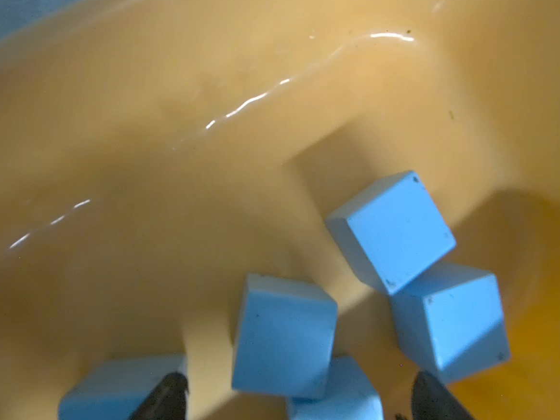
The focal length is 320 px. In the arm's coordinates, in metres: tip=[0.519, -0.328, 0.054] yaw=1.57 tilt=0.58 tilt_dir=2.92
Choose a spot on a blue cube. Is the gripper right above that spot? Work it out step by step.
Blue cube: at (100, 403)
Going straight down, the gripper lands at: (294, 368)
Error right in the image: about -0.058 m
Error up in the image: about -0.006 m
Image right, in the arm's axes = (cos(yaw), sin(yaw)) = (cos(1.57), sin(1.57)) = (0.001, 1.000)
Image up, in the arm's axes = (-sin(yaw), cos(yaw)) = (-1.000, 0.001)
Move = error right * image right + error up * image up = -0.058 * (0.001, 1.000) + (-0.006) * (-1.000, 0.001) = (0.006, -0.058) m
Target = tip + move = (0.519, -0.328) + (0.006, -0.058) = (0.525, -0.386) m
Distance to move = sqrt(0.006^2 + (-0.058)^2) = 0.058 m
Lined up (within 0.02 m)? 0.058 >= 0.02, so no
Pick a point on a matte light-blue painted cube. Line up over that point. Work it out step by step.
Matte light-blue painted cube: at (286, 327)
Going straight down, the gripper lands at: (294, 368)
Error right in the image: about -0.002 m
Error up in the image: about 0.013 m
Image right, in the arm's axes = (cos(yaw), sin(yaw)) = (cos(1.57), sin(1.57)) = (0.001, 1.000)
Image up, in the arm's axes = (-sin(yaw), cos(yaw)) = (-1.000, 0.001)
Move = error right * image right + error up * image up = -0.002 * (0.001, 1.000) + 0.013 * (-1.000, 0.001) = (-0.013, -0.002) m
Target = tip + move = (0.519, -0.328) + (-0.013, -0.002) = (0.506, -0.330) m
Distance to move = sqrt((-0.013)^2 + (-0.002)^2) = 0.013 m
Lined up already (within 0.02 m)? 0.013 < 0.02, so yes
